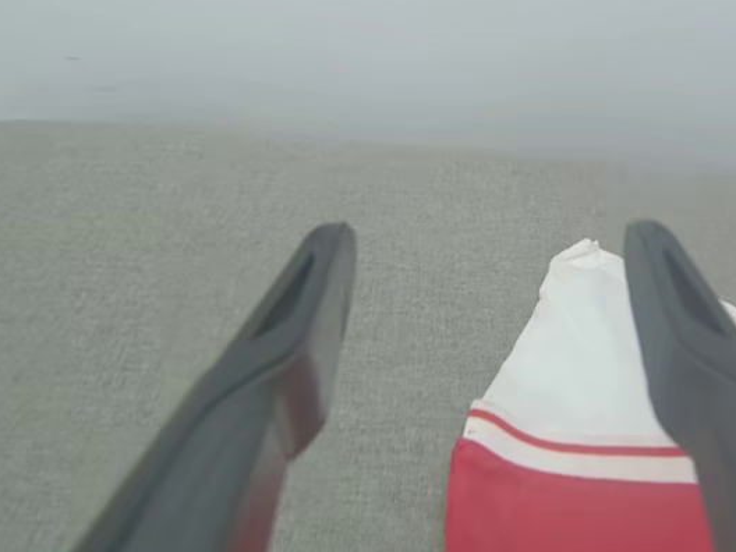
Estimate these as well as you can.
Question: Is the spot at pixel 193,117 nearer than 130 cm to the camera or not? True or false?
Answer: True.

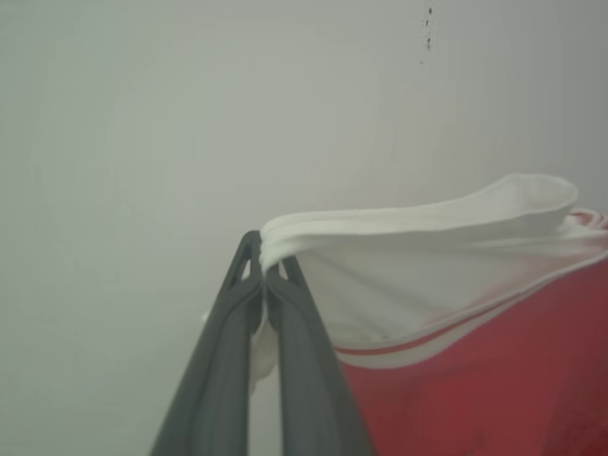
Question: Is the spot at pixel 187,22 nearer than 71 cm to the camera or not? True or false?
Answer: True.

